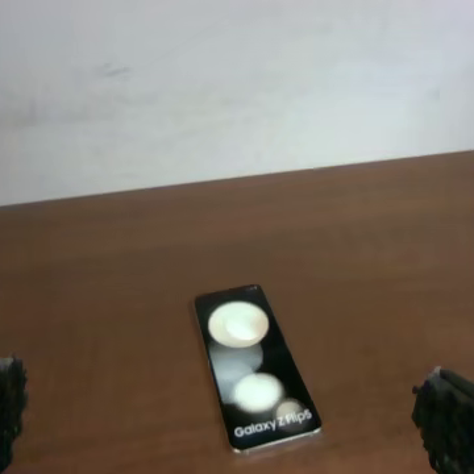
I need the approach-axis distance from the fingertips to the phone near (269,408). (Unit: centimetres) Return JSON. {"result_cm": 16.5}
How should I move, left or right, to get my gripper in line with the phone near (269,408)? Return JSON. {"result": "right"}
